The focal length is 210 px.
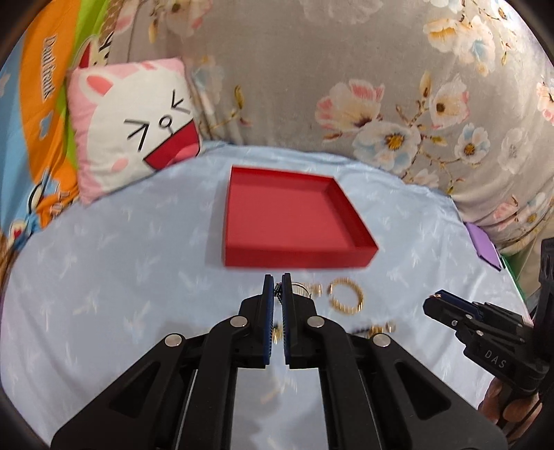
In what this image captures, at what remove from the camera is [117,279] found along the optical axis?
232 millimetres

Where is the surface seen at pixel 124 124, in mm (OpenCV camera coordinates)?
(-323, -214, 328)

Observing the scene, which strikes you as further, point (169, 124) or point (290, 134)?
point (290, 134)

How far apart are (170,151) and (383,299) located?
543 mm

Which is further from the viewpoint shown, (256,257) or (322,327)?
(256,257)

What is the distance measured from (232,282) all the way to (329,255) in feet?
0.47

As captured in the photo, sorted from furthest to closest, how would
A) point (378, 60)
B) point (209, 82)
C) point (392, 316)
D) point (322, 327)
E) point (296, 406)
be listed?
1. point (209, 82)
2. point (378, 60)
3. point (392, 316)
4. point (296, 406)
5. point (322, 327)

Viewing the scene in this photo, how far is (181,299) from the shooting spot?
241mm

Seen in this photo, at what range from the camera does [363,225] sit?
366 mm

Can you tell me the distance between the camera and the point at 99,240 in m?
0.27

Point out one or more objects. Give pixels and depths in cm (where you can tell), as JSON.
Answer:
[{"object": "cartoon-face pillow", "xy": [135, 128], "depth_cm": 35.1}, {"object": "empty red box", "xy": [291, 211], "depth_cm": 43.5}, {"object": "gold bracelet", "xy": [345, 296]}, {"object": "light blue sheet", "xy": [121, 263], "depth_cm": 25.4}, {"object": "silver ring", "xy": [278, 290]}]

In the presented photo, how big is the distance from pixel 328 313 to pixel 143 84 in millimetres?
592

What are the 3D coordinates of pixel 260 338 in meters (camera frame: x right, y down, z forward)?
(-0.006, 0.041, 0.069)

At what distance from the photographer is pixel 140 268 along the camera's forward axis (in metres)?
0.26

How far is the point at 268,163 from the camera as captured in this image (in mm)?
551

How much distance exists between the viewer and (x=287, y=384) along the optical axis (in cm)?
18.7

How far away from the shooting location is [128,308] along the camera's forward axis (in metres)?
0.21

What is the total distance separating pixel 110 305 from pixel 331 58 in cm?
66.3
